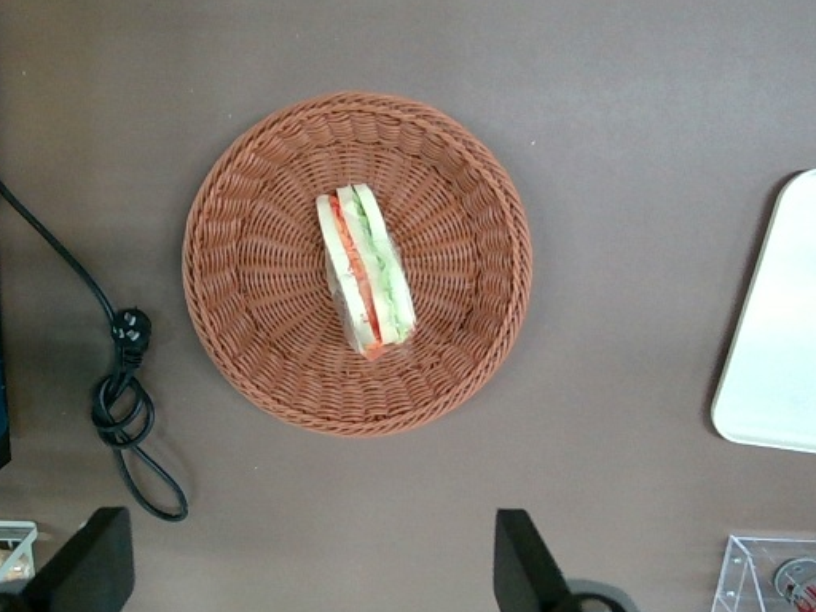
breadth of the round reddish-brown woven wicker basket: 291 millimetres
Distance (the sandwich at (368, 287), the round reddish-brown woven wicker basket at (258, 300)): 136 millimetres
